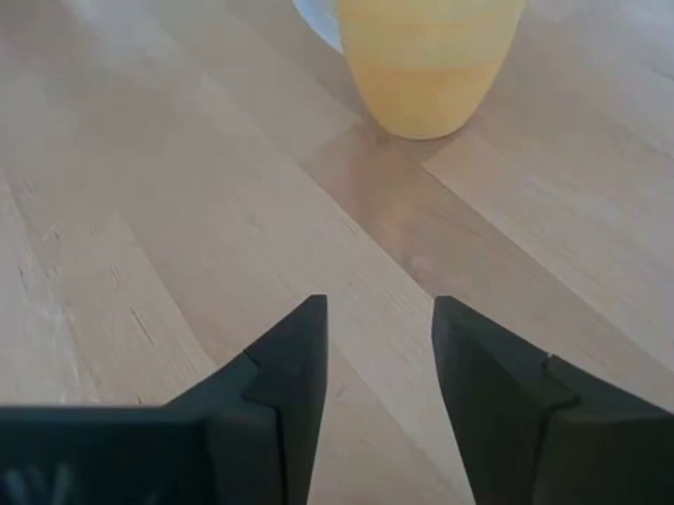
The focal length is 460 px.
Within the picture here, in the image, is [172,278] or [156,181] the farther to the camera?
[156,181]

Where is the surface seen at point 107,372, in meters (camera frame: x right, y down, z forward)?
(-0.102, 0.053, 0.202)

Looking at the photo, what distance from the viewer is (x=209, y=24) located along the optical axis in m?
0.333

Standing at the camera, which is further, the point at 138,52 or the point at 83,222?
the point at 138,52

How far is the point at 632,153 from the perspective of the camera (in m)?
0.228

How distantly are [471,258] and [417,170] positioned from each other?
0.058 m

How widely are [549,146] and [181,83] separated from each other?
0.752ft

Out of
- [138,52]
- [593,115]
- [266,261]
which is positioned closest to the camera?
[266,261]

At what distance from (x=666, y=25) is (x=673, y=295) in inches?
7.29

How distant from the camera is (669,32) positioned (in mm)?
269

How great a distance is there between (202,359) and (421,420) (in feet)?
0.314

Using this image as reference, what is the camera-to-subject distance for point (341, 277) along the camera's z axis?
0.697 ft

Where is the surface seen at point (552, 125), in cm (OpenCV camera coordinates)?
(11.6, -6.8, 24.4)

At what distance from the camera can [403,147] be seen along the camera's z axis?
24.8 cm

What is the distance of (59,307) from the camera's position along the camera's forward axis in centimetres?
22.2

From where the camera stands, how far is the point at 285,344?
3.11 inches

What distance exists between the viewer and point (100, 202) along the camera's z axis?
0.254 metres
